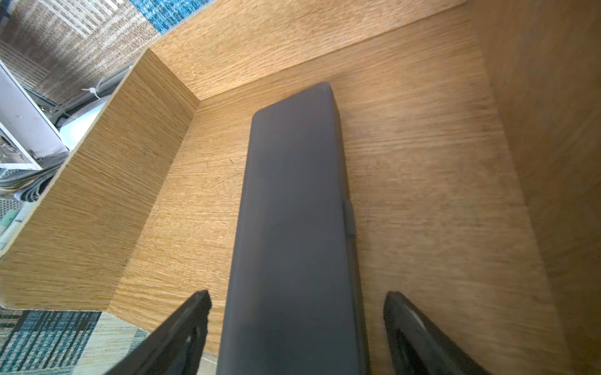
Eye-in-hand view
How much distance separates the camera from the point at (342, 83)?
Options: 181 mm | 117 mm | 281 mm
181 mm
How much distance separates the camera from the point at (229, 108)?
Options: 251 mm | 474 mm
251 mm
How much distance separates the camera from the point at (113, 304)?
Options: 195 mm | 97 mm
195 mm
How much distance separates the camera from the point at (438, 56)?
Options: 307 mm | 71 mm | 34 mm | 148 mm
148 mm
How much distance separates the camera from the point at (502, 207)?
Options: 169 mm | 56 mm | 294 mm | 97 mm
97 mm
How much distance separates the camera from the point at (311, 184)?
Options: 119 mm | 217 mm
119 mm
